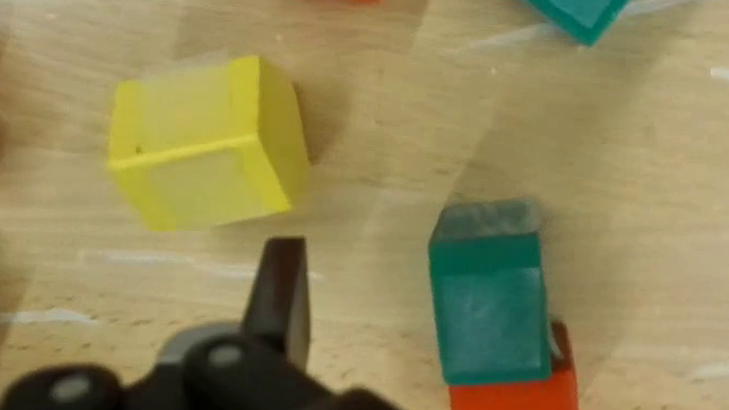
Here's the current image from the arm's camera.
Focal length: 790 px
1. i need the depth for the spot at pixel (599, 296)
A. 9.1 in B. 4.6 in C. 18.2 in
A
2. How much distance separates the camera from the spot at pixel (63, 161)?
A. 10.4 in B. 5.8 in C. 18.7 in D. 3.2 in
A
3. I'd like to know the distance between the spot at pixel (599, 296) and the spot at pixel (349, 195).
A. 5.7 in B. 3.2 in C. 1.0 in D. 1.8 in
B
4. Distance of the spot at pixel (349, 195) from camera < 4 in?
A. No B. Yes
A
5. how far away is the spot at pixel (615, 397) from the camera in this shot
A. 2.1 in B. 1.0 in C. 9.2 in D. 4.4 in
C
6. In terms of depth, which comes first from the camera: the spot at pixel (691, 1) or the spot at pixel (221, 246)?
A. the spot at pixel (221, 246) B. the spot at pixel (691, 1)
B
7. How far into the scene is the spot at pixel (298, 76), counting from the camera?
A. 9.5 in B. 15.7 in
A
